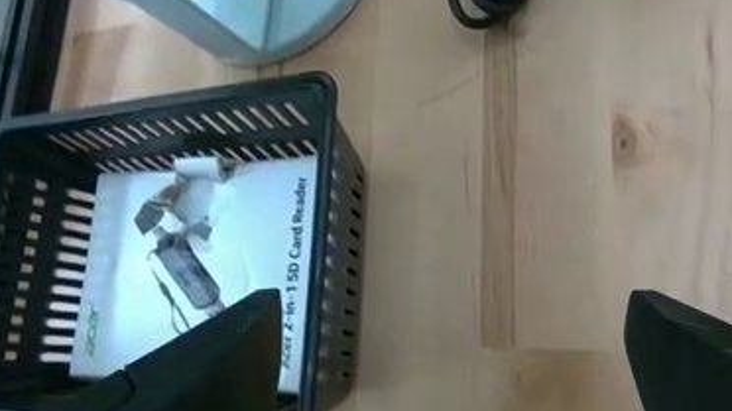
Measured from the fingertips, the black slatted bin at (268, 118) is 13 centimetres away.
